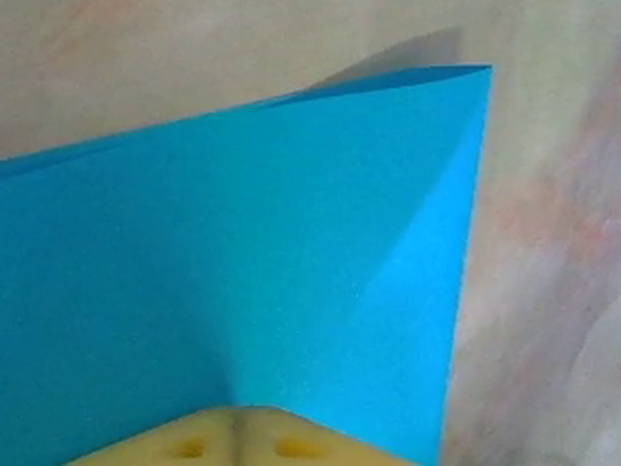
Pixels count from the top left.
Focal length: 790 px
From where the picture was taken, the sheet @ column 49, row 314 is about 2.7 in away.
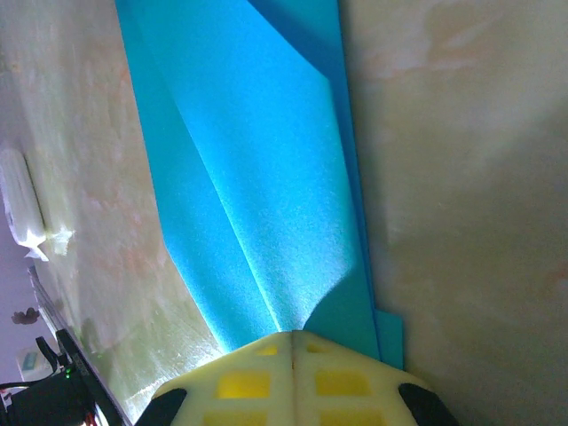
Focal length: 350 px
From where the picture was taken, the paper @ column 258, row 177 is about 3.4 in away.
